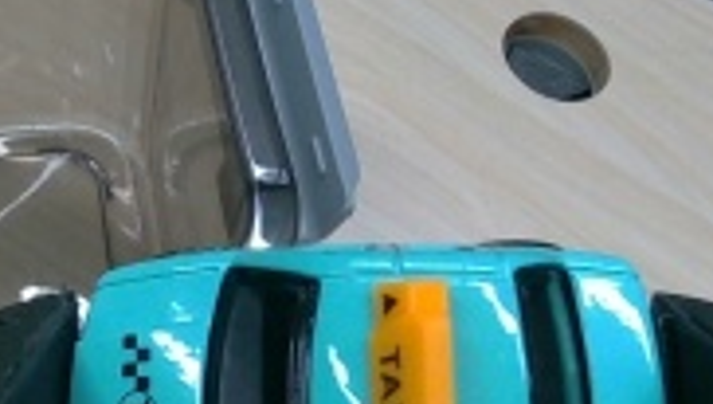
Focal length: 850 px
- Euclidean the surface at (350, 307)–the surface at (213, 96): 5in.
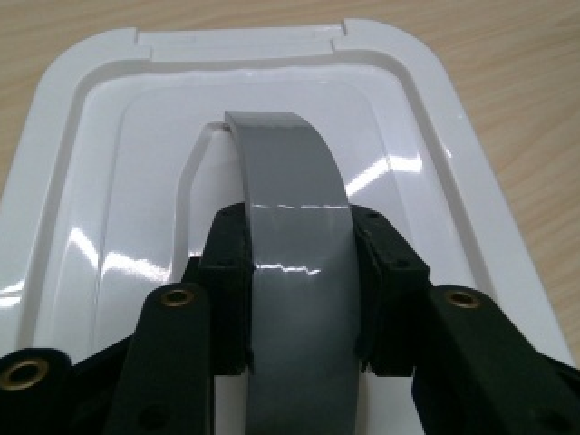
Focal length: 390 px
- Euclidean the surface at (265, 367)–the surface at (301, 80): 7in.
